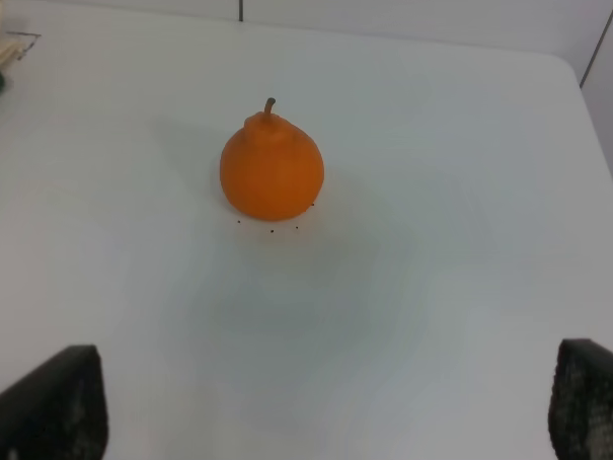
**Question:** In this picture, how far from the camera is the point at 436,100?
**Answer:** 62.2 centimetres

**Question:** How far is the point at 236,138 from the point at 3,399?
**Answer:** 40.1 centimetres

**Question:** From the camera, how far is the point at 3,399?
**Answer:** 9.4 centimetres

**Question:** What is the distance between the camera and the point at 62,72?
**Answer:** 62.1 centimetres

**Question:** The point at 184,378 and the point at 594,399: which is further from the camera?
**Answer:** the point at 184,378

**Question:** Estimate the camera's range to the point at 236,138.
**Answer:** 48.3 centimetres

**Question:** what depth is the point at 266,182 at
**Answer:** 46.3 centimetres

